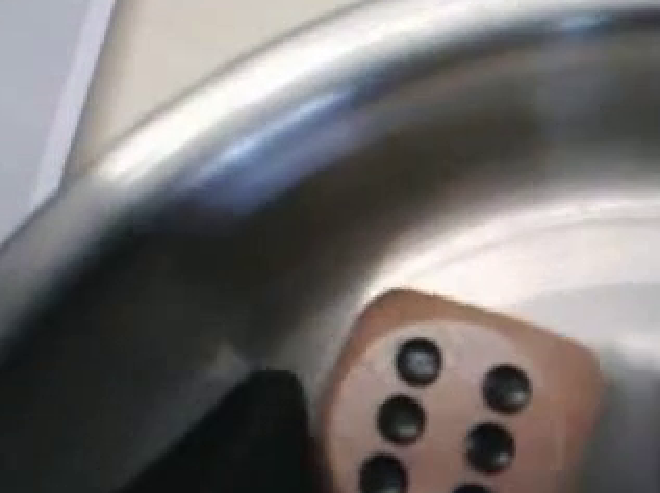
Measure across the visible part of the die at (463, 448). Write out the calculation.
Physical span ≈ 2.8 cm
Edges: (322, 407), (574, 480)
Apparent span = √((574 - 322)² + (480 - 407)²) = 262 px
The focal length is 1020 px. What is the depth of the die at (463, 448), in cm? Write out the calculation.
Depth = focal length × physical span / apparent span = 1020 × 2.8 / 262 = 10.9 cm
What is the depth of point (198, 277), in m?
0.12
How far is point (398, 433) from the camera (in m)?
0.11
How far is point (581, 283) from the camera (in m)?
0.14
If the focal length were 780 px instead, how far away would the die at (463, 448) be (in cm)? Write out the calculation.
Depth = focal length × physical span / apparent span = 780 × 2.8 / 262 = 8.3 cm
